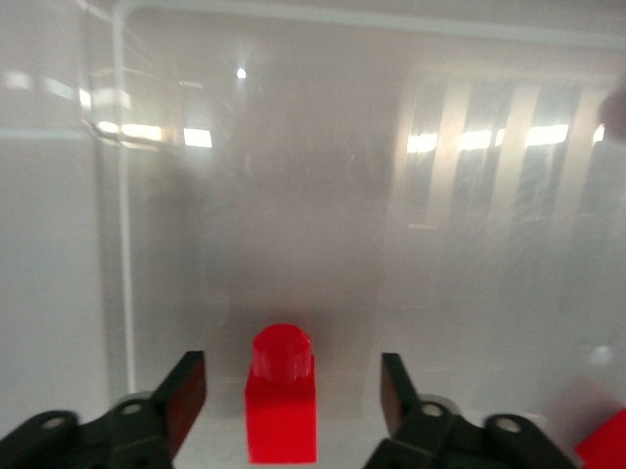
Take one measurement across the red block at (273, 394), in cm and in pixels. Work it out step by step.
Actual span ≈ 3.0 cm
Edges: (244, 395), (316, 393)
Apparent span = sqrt((316 - 244)^2 + (395 - 393)^2) = 72 px
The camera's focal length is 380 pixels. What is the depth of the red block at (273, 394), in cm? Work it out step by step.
Depth = focal length * actual span / apparent span = 380 * 3.0 / 72 = 15.8 cm
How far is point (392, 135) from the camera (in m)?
0.171
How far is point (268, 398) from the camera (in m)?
0.159
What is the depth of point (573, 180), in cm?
17.8
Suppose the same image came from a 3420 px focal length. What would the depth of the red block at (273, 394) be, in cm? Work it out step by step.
Depth = focal length * actual span / apparent span = 3420 * 3.0 / 72 = 142.5 cm
